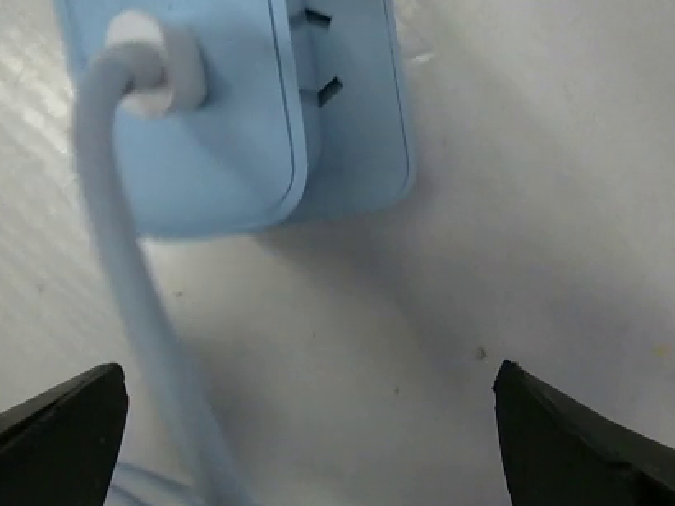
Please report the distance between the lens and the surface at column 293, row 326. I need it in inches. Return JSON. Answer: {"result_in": 6.1}
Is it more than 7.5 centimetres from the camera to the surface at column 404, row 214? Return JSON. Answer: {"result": true}
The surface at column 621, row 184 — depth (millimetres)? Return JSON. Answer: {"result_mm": 145}
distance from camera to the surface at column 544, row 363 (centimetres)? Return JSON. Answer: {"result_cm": 15.6}
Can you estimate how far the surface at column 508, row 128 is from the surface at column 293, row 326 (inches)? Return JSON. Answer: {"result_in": 2.6}
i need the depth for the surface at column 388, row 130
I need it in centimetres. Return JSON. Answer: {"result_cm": 11.9}
